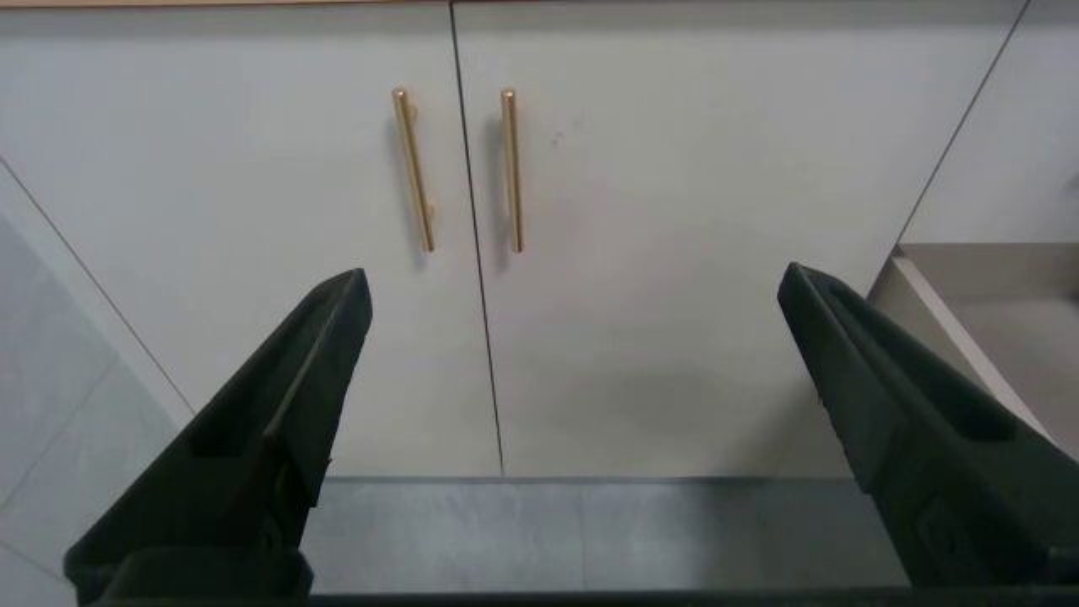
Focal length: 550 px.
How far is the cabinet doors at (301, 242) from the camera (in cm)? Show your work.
Actual span ≈ 37.7 cm
Edge pixels: (70, 247), (473, 239)
Apparent span = sqrt((473 - 70)^2 + (247 - 239)^2) = 403 px
Depth = focal length * actual span / apparent span = 550 * 37.7 / 403 = 51.5 cm
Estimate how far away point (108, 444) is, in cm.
61.3
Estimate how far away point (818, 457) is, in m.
0.808
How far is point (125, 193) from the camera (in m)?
0.471
